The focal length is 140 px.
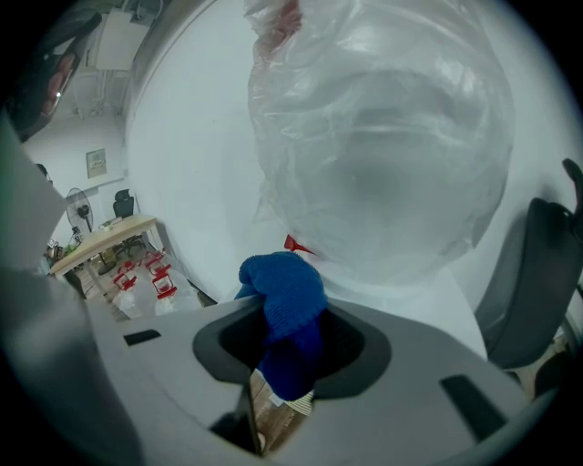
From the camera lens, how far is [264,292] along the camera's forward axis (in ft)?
0.276

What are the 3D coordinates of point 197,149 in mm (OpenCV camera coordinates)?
(-396, -335, 456)

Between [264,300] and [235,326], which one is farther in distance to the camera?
[264,300]

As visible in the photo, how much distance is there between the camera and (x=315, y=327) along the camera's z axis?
0.260 feet

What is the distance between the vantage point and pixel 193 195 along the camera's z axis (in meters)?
0.569

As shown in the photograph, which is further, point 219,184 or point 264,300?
point 219,184

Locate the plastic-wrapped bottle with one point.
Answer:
(383, 136)

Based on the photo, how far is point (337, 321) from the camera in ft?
0.236

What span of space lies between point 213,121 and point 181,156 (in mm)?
307

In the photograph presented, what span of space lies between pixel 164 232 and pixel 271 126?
1.399 m

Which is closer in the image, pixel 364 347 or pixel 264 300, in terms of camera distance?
pixel 364 347

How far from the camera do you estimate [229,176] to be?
422 mm

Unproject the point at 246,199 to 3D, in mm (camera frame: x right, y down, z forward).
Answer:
(-147, -98, 420)

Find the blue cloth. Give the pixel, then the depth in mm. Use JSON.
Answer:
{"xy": [284, 306], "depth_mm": 77}

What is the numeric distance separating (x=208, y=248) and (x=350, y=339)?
30.42 inches

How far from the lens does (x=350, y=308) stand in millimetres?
78

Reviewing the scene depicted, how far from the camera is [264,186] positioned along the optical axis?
14.14 inches

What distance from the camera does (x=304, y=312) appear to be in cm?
7.6

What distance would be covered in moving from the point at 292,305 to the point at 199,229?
0.759m
